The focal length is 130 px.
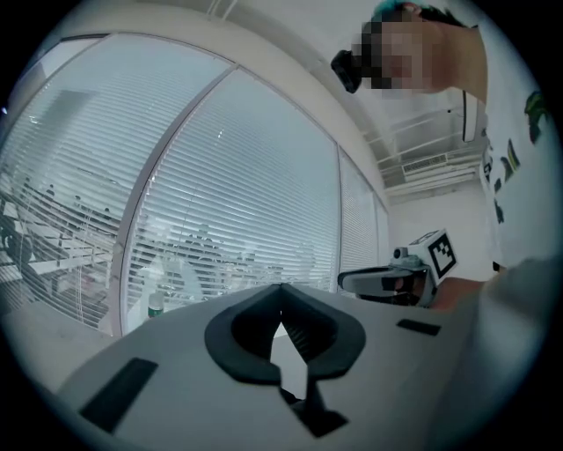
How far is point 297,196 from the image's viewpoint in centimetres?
74.6

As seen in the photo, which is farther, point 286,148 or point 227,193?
point 286,148

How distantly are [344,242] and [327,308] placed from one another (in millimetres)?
1066

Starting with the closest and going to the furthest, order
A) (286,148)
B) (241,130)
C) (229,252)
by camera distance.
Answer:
1. (229,252)
2. (241,130)
3. (286,148)

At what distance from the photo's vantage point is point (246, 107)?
0.599 metres

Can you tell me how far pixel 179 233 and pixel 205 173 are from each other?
0.812ft

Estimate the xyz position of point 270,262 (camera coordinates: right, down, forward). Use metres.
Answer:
(-0.053, 0.170, 0.585)

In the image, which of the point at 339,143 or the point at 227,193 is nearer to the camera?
the point at 227,193

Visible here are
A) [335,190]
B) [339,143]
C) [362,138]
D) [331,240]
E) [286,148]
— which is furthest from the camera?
[362,138]

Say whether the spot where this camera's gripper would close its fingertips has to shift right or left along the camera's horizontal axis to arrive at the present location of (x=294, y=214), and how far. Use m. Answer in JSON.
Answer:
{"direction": "right", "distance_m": 0.057}

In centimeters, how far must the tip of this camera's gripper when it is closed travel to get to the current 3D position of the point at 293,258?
57.6

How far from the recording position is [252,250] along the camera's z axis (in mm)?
540

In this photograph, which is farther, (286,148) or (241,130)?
(286,148)

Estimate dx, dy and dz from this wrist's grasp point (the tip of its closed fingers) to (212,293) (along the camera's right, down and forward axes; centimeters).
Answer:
(-25.9, 19.3, 30.4)

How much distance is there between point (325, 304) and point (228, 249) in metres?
0.472

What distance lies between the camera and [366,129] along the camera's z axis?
6.779 ft

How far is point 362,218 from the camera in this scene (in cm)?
137.6

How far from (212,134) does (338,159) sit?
113.9 centimetres

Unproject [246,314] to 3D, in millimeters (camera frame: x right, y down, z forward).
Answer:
(-21, 53, 69)

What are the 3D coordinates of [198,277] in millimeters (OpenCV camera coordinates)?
(-290, 179, 398)

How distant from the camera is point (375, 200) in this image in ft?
6.232

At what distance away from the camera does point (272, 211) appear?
0.628 metres

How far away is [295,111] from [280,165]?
2.034 feet

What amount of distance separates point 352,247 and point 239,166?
3.581 ft

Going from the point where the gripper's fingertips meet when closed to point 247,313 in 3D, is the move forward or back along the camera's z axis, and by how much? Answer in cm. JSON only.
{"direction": "back", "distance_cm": 4.0}

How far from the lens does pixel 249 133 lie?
1.949 feet

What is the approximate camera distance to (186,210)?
1.320 ft
